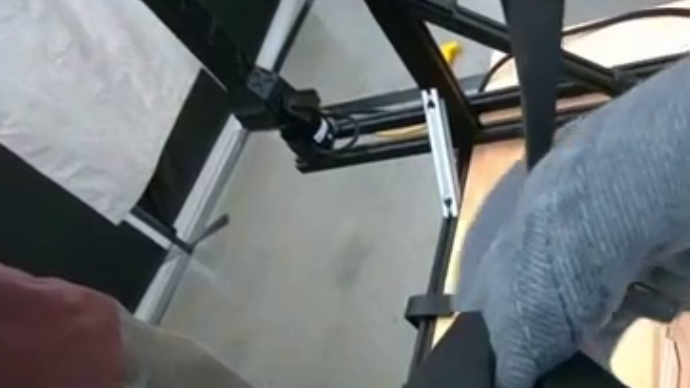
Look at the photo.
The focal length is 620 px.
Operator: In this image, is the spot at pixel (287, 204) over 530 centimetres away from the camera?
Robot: No
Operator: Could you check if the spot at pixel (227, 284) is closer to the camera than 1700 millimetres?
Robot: No
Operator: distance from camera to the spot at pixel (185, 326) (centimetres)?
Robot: 238.2 centimetres
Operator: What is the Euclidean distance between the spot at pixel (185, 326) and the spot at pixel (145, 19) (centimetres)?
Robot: 124.5 centimetres
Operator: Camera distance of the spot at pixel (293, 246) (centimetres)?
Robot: 230.5 centimetres
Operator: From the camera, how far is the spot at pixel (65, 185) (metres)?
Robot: 2.279 metres
